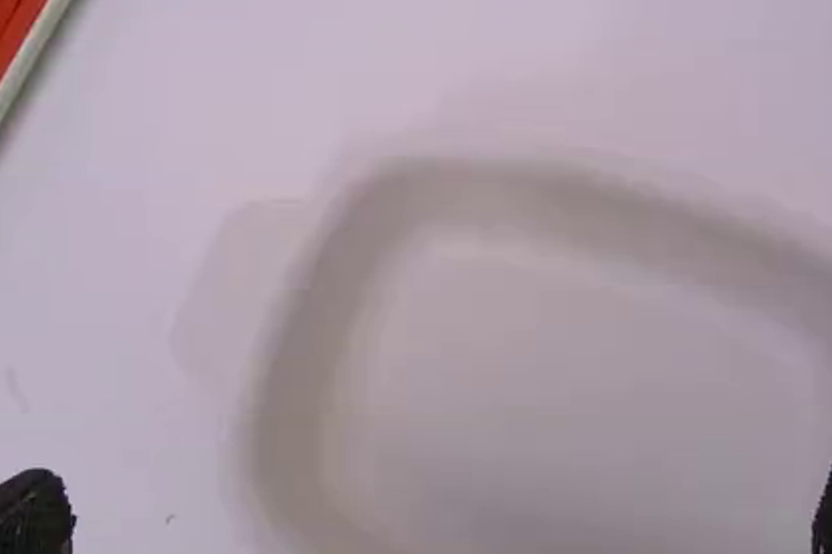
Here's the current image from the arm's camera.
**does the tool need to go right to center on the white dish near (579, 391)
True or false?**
True

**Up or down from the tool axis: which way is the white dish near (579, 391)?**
Down

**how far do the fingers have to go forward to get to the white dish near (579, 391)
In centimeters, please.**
Approximately 13.2 centimetres

